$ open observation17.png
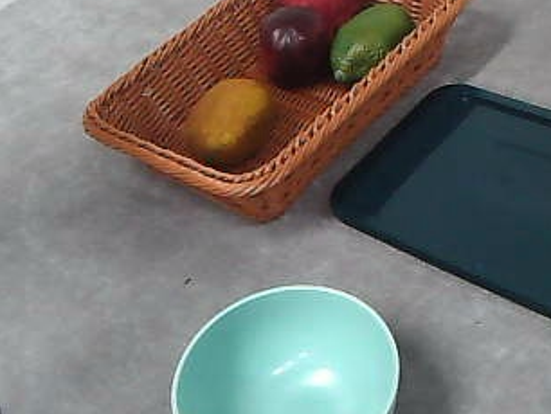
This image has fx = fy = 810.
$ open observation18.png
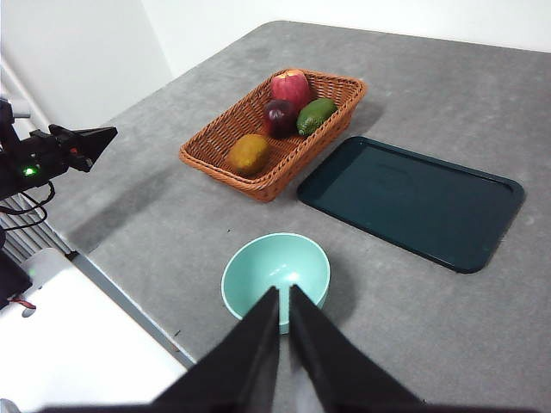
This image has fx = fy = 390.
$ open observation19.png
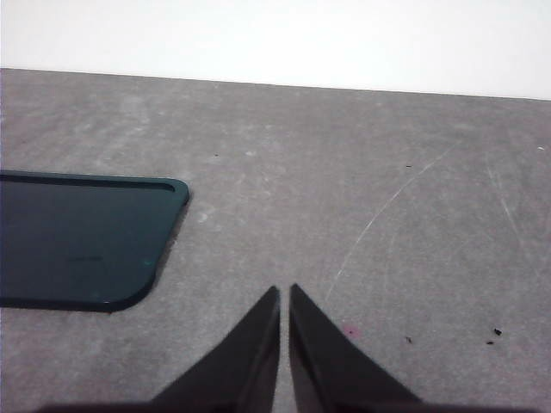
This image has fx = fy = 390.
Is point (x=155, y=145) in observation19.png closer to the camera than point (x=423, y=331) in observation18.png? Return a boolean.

False

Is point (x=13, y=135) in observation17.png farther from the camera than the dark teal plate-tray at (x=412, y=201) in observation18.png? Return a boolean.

True

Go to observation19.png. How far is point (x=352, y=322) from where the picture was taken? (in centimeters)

26.0 centimetres.

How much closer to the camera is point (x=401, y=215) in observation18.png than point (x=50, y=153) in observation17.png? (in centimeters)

18.9 centimetres.

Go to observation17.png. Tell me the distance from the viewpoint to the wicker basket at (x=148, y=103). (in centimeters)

65.1 centimetres.

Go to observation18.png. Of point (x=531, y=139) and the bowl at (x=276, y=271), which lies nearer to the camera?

The bowl at (x=276, y=271).

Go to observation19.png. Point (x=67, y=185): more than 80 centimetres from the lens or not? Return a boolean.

False

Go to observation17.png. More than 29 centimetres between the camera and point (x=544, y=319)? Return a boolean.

True

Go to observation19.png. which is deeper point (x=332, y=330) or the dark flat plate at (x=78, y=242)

The dark flat plate at (x=78, y=242).

